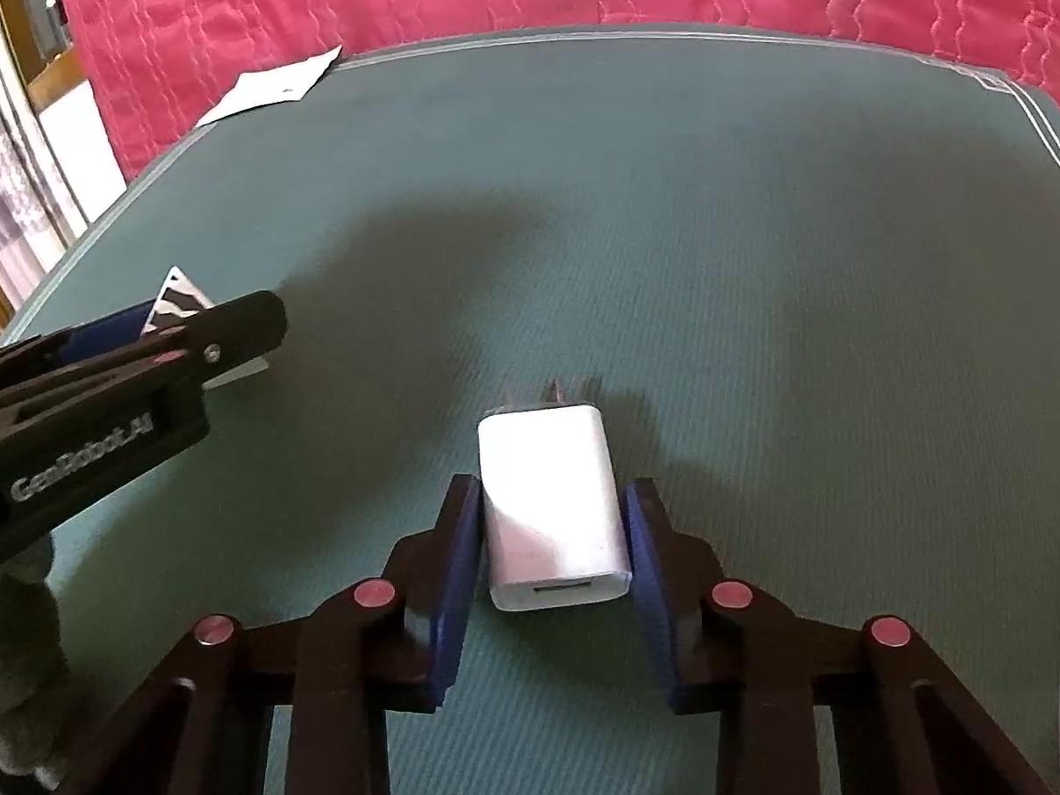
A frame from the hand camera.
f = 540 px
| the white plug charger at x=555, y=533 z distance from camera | 0.109 m. |
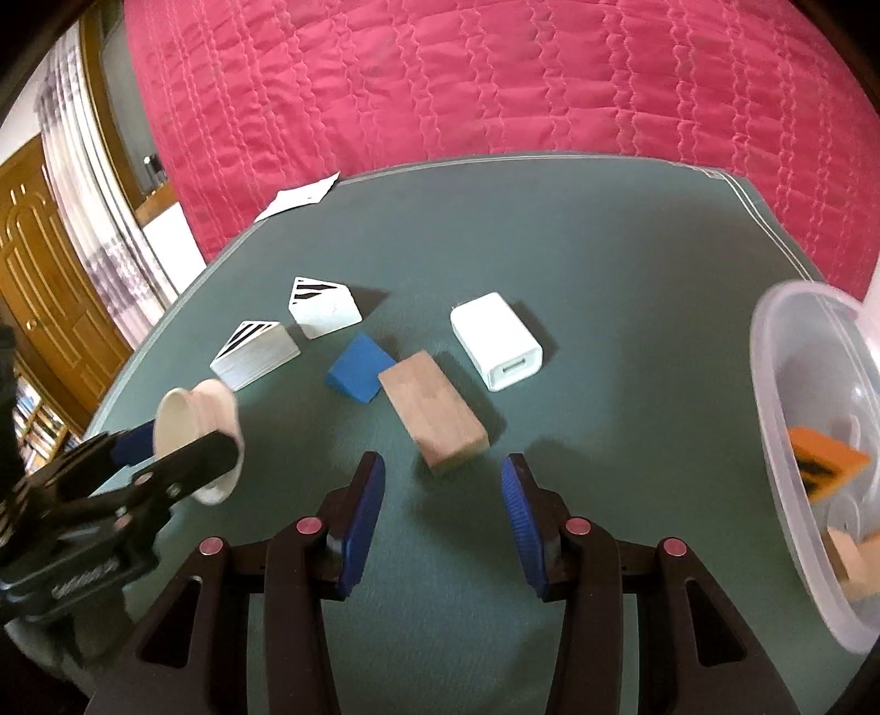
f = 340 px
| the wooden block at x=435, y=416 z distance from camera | 0.145 m. |
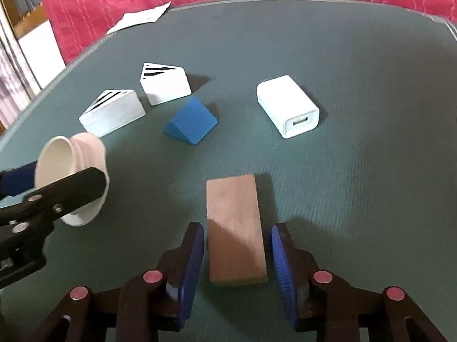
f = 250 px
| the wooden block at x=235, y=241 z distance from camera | 0.119 m. |
